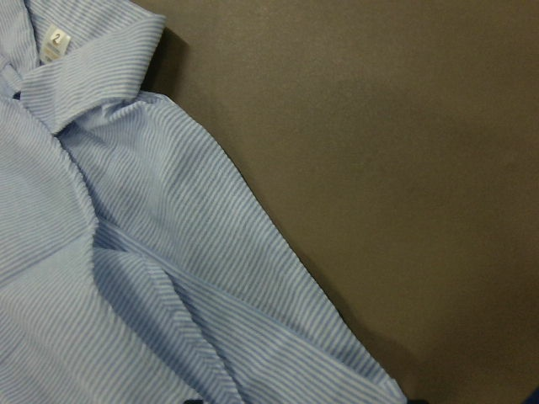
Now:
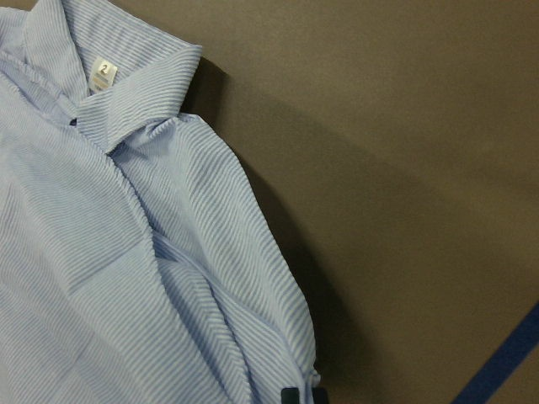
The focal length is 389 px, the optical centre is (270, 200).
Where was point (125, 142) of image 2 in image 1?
[75, 123]
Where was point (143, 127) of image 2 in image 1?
[98, 107]
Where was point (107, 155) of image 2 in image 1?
[53, 135]
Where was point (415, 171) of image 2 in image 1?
[417, 176]
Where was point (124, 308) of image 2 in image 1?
[50, 319]
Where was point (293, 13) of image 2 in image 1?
out of view
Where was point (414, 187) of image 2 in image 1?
[415, 195]
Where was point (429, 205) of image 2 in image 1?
[432, 219]
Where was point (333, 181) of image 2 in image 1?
[317, 182]
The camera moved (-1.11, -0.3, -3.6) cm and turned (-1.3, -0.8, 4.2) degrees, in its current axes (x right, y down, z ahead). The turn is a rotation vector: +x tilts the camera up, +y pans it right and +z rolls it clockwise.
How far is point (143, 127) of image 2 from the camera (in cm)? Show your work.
In image 1: (98, 107)
Lens distortion: small
With the camera's turn undone = (98, 107) rotated by (1.3, 0.8, -4.2) degrees = (97, 111)
Parallax in x = 97 − 143 = -46 px
Pixels from centre = 97 − 270 = -173 px
Depth = (focal length × move right − pixels from centre × move ahead) / parallax = (389 × (-1.11) − (-173) × (-3.6)) / (-46) = (-431.79 − 622.8) / (-46) = -1054.59 / (-46) = 22.9 cm
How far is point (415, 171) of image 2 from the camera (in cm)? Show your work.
In image 1: (417, 176)
Lens distortion: small
With the camera's turn undone = (417, 176) rotated by (1.3, 0.8, -4.2) degrees = (421, 156)
Parallax in y = 156 − 171 = -15 px
Pixels from centre = 156 − 200 = -44 px
Depth = (focal length × move down − pixels from centre × move ahead) / parallax = (389 × (-0.3) − (-44) × (-3.6)) / (-15) = (-116.7 − 158.4) / (-15) = -275.1 / (-15) = 18.3 cm
